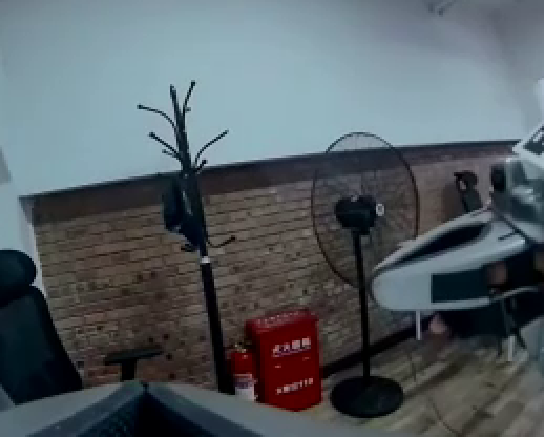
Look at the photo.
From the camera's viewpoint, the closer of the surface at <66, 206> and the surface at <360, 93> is the surface at <66, 206>.
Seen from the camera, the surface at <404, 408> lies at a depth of 1.7 metres.
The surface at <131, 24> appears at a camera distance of 1.6 metres.
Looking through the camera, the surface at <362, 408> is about 1.7 metres away.
